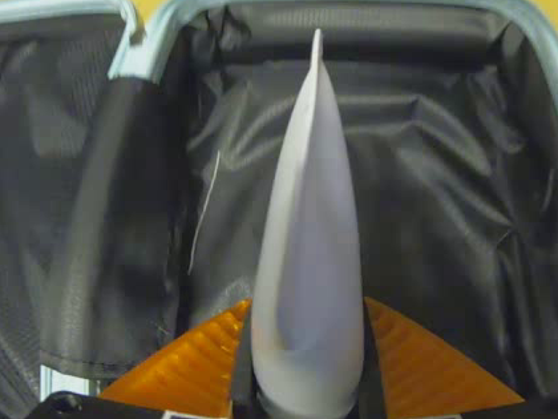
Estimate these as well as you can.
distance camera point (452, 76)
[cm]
Roughly 23.7 cm from the viewpoint.
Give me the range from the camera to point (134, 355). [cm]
16.4 cm.
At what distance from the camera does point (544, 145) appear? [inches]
7.4 in from the camera.
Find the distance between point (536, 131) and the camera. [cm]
I'd estimate 19.3 cm.
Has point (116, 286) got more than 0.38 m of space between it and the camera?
no
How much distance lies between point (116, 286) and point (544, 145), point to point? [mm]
My estimate is 216 mm.
